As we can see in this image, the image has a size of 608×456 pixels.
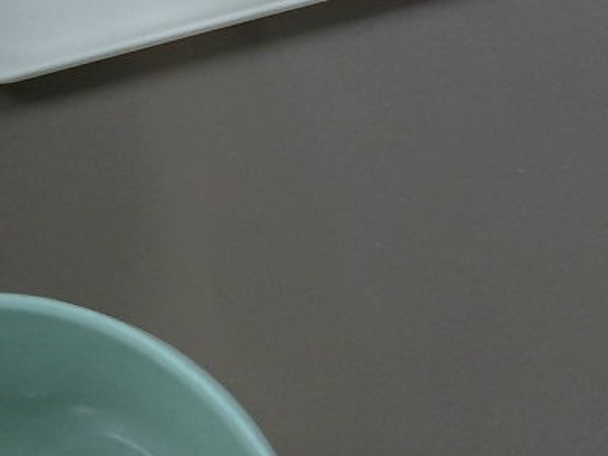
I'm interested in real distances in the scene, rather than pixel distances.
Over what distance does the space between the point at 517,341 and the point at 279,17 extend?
0.162 metres

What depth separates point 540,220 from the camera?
0.968 feet

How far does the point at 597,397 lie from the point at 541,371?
0.94 inches

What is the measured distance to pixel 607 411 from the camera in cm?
29.2

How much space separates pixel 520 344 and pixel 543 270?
31 mm

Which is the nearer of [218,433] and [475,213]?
[218,433]

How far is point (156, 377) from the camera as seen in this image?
0.171 metres

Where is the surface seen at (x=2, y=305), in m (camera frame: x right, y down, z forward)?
(-0.066, 0.017, 0.155)

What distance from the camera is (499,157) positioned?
29.6 centimetres

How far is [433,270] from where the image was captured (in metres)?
0.292

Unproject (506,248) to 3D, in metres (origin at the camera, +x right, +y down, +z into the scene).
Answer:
(0.080, 0.008, 0.294)

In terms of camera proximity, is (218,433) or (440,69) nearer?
(218,433)

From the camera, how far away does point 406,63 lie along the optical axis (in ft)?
0.972

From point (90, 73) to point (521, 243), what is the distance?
0.615 feet

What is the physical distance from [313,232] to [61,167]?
10.6 cm

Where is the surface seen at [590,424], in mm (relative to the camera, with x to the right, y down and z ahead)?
(111, 77, 291)

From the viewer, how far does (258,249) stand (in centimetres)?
28.9

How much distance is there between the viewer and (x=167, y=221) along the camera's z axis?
28.7 cm

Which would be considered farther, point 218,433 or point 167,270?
point 167,270

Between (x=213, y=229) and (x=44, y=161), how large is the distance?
75 millimetres

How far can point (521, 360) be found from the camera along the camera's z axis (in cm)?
29.1
